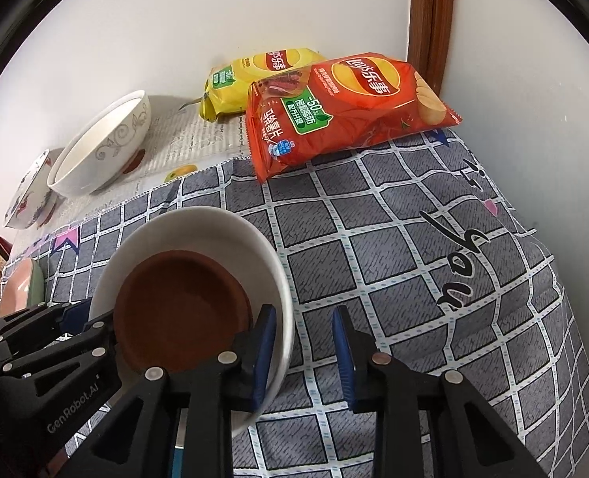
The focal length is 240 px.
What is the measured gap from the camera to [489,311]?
0.371 feet

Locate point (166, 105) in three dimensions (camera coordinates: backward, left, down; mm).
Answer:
(-332, 223, -233)

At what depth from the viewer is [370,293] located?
0.14 metres

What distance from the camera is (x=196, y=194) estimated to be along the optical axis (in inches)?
8.00

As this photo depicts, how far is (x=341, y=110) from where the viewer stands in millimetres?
170

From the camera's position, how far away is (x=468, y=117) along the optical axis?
11.42 inches

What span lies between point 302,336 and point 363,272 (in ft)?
0.18

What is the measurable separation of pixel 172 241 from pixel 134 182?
0.546ft

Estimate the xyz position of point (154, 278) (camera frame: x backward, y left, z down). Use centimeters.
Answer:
(-11.3, 7.4, 2.0)

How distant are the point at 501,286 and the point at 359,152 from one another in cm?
16.2

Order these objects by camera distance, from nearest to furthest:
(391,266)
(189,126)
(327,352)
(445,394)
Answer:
1. (445,394)
2. (327,352)
3. (391,266)
4. (189,126)

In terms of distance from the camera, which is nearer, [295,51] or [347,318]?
[347,318]

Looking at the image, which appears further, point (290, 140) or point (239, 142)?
point (239, 142)

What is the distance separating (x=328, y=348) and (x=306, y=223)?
8.5 cm

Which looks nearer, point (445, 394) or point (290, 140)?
point (445, 394)

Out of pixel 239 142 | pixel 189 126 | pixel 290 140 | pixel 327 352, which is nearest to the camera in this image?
pixel 327 352

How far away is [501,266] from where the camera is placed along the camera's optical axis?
11.9cm

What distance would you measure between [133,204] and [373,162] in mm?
241

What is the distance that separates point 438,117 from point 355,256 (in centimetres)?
16.0

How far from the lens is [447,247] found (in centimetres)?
14.5

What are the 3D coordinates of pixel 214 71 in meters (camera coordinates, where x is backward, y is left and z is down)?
(-0.253, 0.108, -0.221)

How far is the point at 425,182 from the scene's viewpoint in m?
0.18

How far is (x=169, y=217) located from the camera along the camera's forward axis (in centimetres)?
12.6
